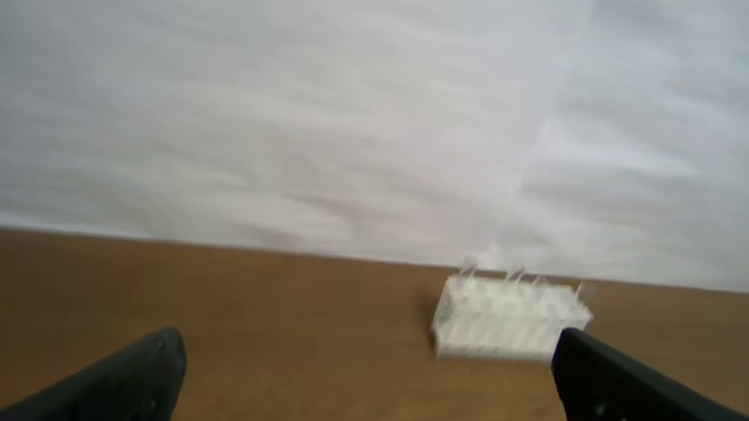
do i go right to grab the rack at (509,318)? yes
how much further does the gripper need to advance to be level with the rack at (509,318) around 0.298 m
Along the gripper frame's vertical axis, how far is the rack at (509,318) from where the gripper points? down by 0.253 m
